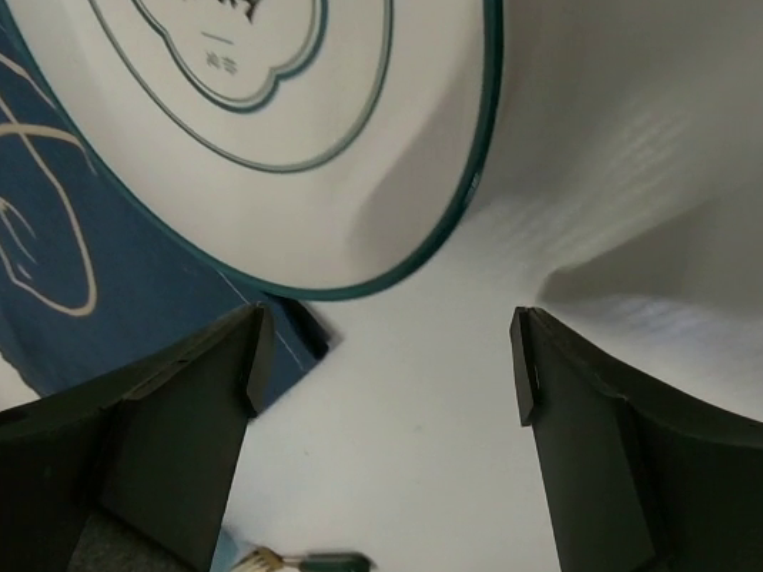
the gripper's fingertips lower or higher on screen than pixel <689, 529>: higher
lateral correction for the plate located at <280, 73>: 3.2 cm to the left
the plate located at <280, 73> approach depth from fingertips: 5.7 cm
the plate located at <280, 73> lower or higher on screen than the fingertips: higher
